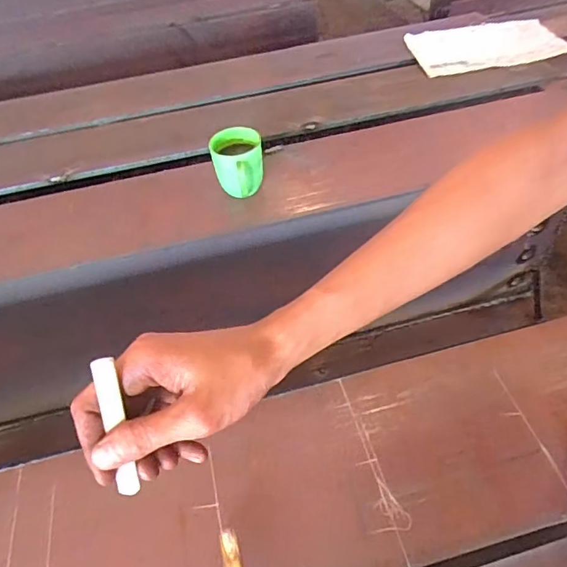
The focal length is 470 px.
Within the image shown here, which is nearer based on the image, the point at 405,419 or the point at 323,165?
the point at 405,419

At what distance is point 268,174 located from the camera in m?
0.75

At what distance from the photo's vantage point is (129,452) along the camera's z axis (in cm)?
26.1

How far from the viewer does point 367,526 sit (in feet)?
1.34

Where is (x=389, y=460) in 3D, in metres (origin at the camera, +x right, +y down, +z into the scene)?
(0.099, 0.166, 0.442)

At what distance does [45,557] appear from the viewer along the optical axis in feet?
1.33

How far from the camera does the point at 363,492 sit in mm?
426

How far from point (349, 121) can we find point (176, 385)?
688mm

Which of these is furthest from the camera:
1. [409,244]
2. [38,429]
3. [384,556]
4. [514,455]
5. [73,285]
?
[38,429]

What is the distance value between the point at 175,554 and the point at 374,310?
0.28 metres

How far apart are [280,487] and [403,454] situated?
11.9cm

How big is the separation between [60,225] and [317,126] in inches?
17.90

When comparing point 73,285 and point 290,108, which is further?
point 290,108

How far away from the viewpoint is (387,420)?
1.538 feet

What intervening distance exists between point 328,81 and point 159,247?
21.08 inches

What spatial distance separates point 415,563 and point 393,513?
0.04 meters

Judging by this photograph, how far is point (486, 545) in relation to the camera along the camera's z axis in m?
0.39

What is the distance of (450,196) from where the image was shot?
32.7 centimetres

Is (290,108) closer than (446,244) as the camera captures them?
No

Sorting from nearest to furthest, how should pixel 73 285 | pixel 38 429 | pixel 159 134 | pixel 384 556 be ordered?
pixel 384 556 < pixel 73 285 < pixel 159 134 < pixel 38 429

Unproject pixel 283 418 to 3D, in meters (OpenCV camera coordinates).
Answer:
(0.000, 0.137, 0.478)

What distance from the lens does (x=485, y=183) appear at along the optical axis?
324 millimetres

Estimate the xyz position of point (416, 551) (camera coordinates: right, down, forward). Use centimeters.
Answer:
(11.0, 22.2, 39.2)
